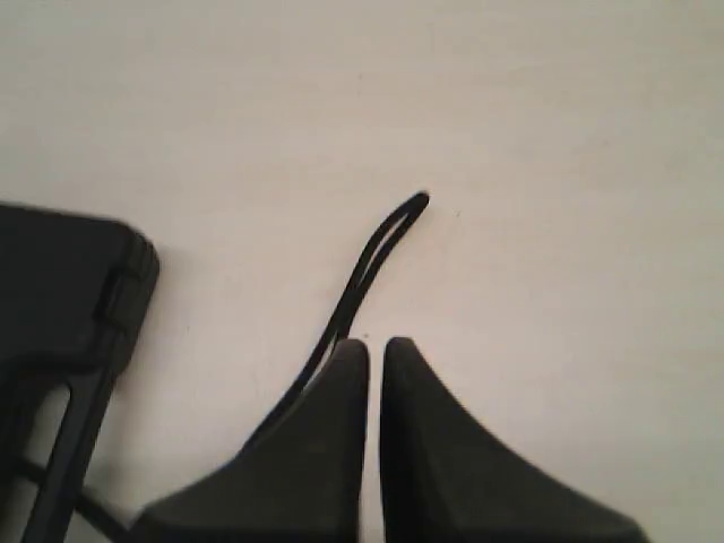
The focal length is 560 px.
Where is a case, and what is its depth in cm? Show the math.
Pixel: (63, 304)
Edge pixels: (79, 215), (79, 492)
Apparent span = 492 - 215 = 277 px
Real span ≈ 13.5 cm
Depth = focal length × real span / apparent span = 560 × 13.5 / 277 = 27.3 cm
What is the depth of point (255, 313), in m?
0.339
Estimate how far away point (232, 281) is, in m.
0.346
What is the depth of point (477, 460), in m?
0.070
